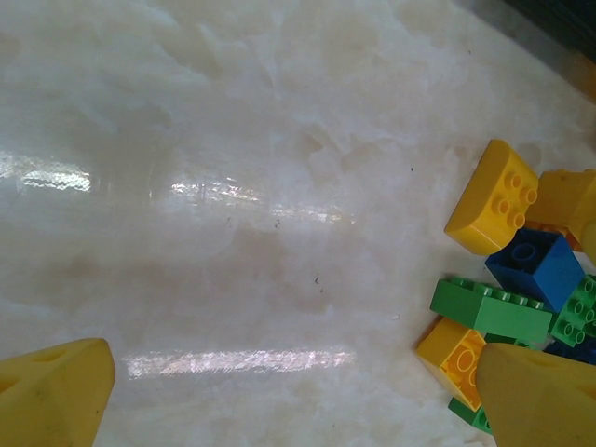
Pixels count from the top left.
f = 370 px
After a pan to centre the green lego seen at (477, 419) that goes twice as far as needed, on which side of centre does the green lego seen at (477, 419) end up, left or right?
Left
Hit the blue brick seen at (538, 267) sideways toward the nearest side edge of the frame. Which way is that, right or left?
Right
